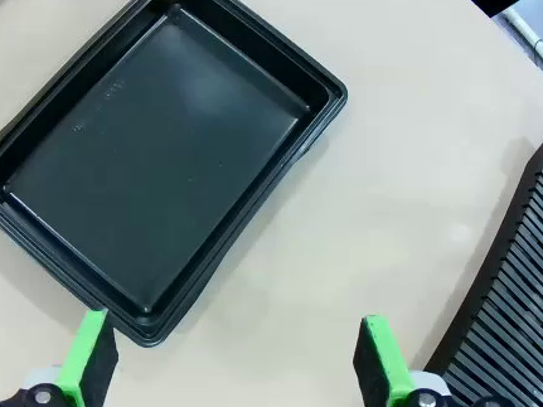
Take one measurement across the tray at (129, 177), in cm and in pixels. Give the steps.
True size ≈ 13.4 cm
Edge pixels: (61, 70), (247, 221)
Size in pixels = √((247 − 61)² + (221 − 70)²) = 240 px
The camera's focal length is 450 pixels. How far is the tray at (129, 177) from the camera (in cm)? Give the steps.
Distance from the camera = focal length × true size ÷ size in pixels = 450 × 13.4 ÷ 240 = 25.1 cm
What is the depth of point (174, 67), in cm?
27.7
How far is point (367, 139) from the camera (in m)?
0.293
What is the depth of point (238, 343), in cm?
25.9
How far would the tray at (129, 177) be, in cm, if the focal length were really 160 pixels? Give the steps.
Distance from the camera = focal length × true size ÷ size in pixels = 160 × 13.4 ÷ 240 = 8.9 cm
